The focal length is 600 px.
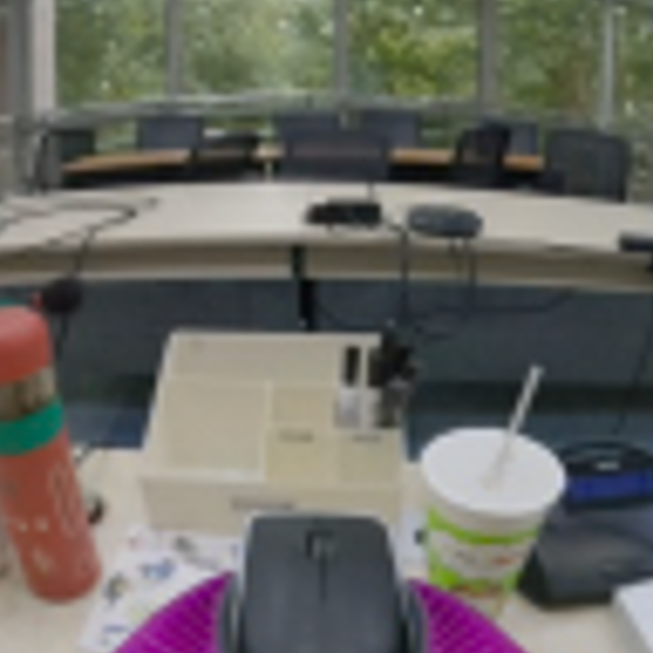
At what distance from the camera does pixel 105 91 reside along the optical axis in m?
4.776

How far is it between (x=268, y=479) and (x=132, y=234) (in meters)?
1.214

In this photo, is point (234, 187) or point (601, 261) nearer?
point (601, 261)

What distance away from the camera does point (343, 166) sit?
245.4 cm

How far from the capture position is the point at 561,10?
473.9 cm

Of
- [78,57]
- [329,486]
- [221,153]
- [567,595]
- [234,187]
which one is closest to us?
[567,595]

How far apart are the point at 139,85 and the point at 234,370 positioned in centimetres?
501.7

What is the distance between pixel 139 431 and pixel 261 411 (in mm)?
1434

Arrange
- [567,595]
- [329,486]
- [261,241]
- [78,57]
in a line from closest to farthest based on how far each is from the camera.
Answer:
[567,595]
[329,486]
[261,241]
[78,57]

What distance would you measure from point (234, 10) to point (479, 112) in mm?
2372

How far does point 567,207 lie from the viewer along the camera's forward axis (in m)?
2.024

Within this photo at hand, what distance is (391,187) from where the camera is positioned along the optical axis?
227.1 centimetres

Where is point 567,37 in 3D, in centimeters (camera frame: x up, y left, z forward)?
(277.3, -228.3, 484.3)

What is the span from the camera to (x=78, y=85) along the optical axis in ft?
15.515

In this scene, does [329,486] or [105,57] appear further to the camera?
[105,57]

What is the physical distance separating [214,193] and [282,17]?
338.7 cm

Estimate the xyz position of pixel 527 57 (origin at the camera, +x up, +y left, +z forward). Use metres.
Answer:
(2.522, -1.861, 4.929)

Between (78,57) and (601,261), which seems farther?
(78,57)

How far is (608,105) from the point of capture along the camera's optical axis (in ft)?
16.662

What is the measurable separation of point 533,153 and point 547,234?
123.91 inches

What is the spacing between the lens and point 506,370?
6.473 ft

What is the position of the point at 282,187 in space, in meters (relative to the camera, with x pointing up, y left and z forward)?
(0.533, 0.167, 2.223)

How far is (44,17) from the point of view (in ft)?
14.522
